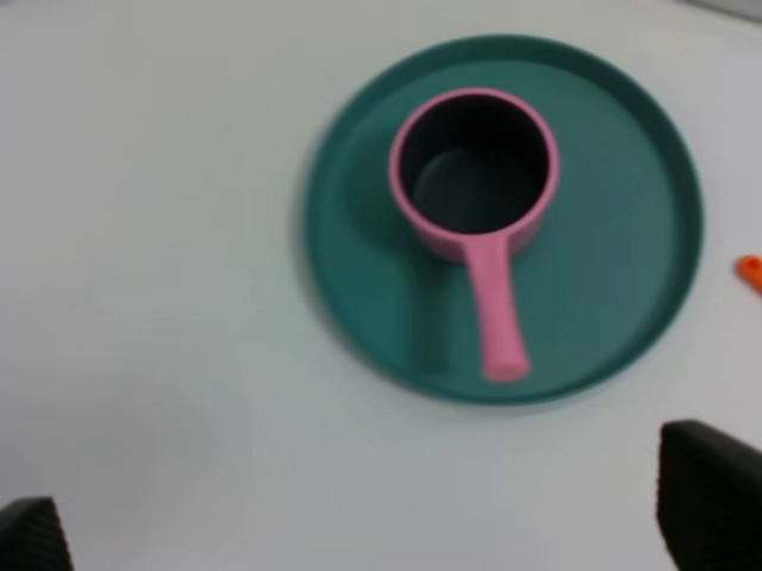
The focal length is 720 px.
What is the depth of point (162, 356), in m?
0.457
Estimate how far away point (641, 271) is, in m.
0.414
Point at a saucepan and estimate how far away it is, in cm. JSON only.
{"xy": [476, 179], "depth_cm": 44.5}
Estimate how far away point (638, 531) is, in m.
0.381
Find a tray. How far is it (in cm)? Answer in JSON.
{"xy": [619, 238], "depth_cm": 42.1}
